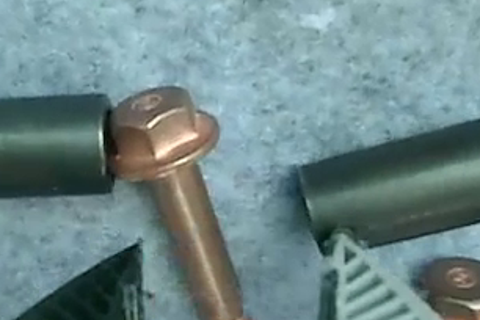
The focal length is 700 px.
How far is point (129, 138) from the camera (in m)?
0.116
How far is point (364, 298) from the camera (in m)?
0.105
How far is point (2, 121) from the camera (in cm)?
11.7
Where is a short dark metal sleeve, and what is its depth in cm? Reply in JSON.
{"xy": [447, 179], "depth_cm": 11.9}
